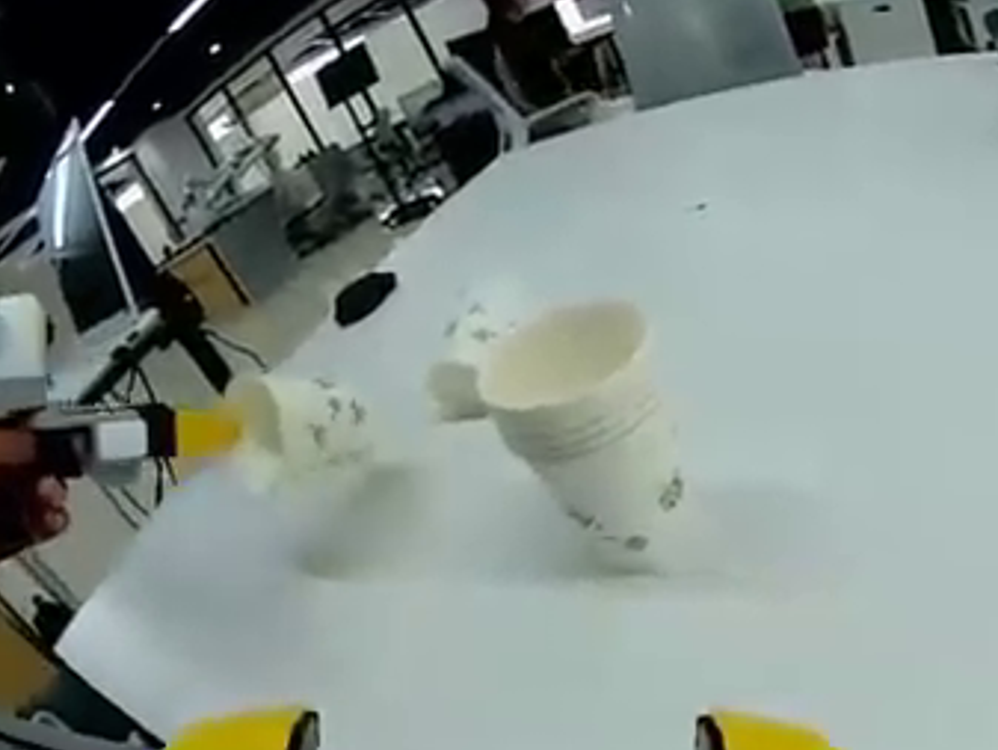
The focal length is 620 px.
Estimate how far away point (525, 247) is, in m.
0.69
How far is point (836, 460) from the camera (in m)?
0.28
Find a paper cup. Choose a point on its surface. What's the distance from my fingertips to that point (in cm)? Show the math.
Where the fingertips would meet: pixel (554, 663), depth ≈ 12.8 cm
Paper cup: pixel (309, 428), depth ≈ 34.7 cm
Ahead = object depth − fingertip depth = 34.7 − 12.8 = 21.9 cm
Right of the fingertips ≈ -12.2 cm
Down from the fingertips ≈ -4.4 cm
Straight-line distance = √(ahead² + right² + down²) = √(21.9² + (-12.2)² + (-4.4)²) = 25.5 cm
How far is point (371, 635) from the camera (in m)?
0.32
